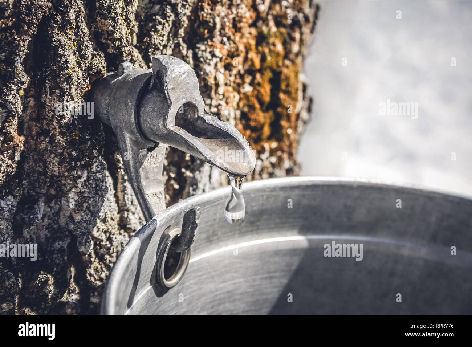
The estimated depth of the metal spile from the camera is 15.5 cm.
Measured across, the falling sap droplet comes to 0.6 cm.
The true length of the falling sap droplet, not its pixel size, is 1.5 cm.
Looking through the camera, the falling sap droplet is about 16.9 cm away.
